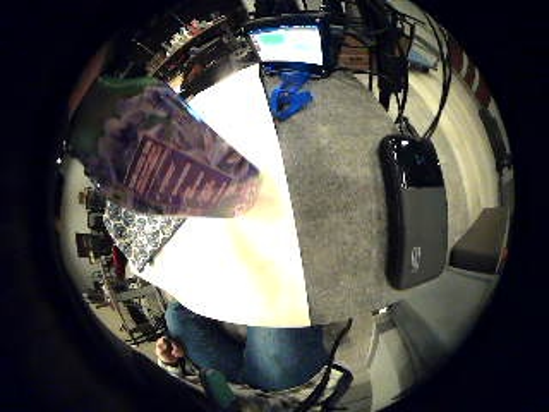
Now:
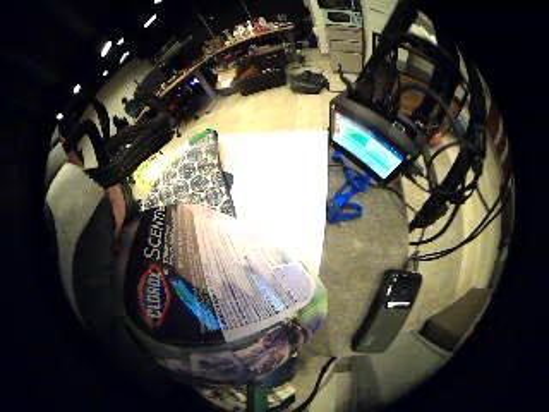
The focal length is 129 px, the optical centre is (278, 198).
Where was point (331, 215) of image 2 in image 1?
[277, 111]
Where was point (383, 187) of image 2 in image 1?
[329, 77]
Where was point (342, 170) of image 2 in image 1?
[278, 78]
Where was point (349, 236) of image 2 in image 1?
[308, 124]
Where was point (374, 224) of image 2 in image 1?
[333, 104]
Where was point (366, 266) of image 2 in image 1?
[348, 150]
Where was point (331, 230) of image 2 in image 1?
[284, 127]
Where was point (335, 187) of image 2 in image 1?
[275, 92]
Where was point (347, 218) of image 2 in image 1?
[298, 109]
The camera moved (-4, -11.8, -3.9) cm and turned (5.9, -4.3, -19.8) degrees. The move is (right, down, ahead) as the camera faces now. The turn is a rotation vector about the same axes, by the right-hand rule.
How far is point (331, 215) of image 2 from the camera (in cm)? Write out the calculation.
Match in image 1: (277, 111)
Lens distortion: too large to triangulate
Depth ≈ 19.4 cm
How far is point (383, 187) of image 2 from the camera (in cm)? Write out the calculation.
Match in image 1: (329, 77)
Lens distortion: too large to triangulate
Depth ≈ 19.4 cm
